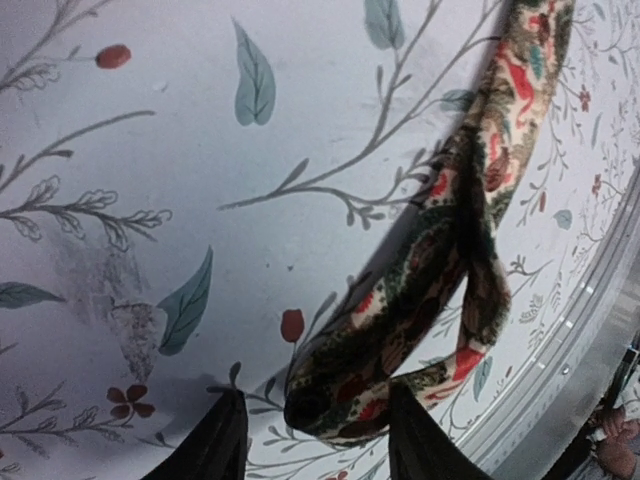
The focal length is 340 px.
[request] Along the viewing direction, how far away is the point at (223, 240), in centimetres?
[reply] I'd estimate 8.2 centimetres.
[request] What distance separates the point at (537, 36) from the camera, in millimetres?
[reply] Roughly 103 millimetres from the viewpoint.
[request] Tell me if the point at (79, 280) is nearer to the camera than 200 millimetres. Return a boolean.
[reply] true
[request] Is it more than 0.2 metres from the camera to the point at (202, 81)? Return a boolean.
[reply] false
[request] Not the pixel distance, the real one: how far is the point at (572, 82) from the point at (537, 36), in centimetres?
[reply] Looks like 5.7 centimetres.
